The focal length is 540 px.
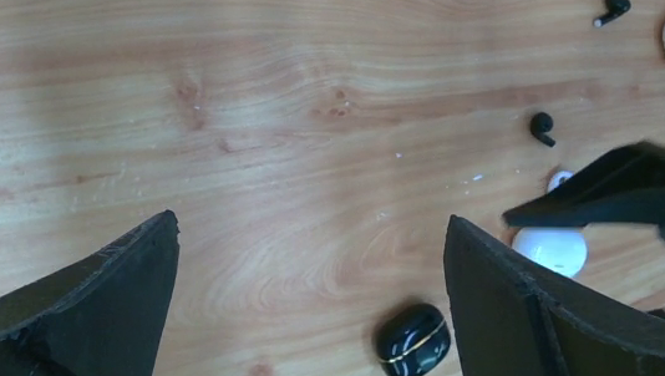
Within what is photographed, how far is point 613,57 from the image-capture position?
0.431 m

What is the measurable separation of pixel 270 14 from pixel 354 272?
169 mm

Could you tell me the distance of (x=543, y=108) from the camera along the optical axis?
406 millimetres

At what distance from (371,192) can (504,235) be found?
0.409ft

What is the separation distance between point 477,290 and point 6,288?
24.2 centimetres

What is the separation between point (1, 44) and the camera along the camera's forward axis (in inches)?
9.57

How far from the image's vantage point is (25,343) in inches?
2.73

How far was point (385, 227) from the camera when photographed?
1.178ft

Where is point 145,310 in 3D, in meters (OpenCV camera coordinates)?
(-0.041, 0.027, 0.119)

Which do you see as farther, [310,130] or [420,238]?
[420,238]

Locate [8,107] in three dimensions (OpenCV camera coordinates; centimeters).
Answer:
(-15.5, -3.8, 24.9)

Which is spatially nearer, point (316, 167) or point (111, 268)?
point (111, 268)

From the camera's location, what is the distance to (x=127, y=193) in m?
0.281

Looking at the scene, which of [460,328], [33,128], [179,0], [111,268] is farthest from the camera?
[179,0]

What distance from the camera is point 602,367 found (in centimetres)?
7.0

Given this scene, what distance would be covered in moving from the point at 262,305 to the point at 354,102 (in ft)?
0.446

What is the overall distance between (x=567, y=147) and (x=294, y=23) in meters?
0.244

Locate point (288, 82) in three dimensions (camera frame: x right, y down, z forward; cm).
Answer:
(-2.6, -6.1, 31.1)

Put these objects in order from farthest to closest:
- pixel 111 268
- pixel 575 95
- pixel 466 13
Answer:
pixel 575 95, pixel 466 13, pixel 111 268

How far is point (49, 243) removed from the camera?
0.268m

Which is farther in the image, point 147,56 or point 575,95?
point 575,95

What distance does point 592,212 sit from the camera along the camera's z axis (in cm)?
27.1
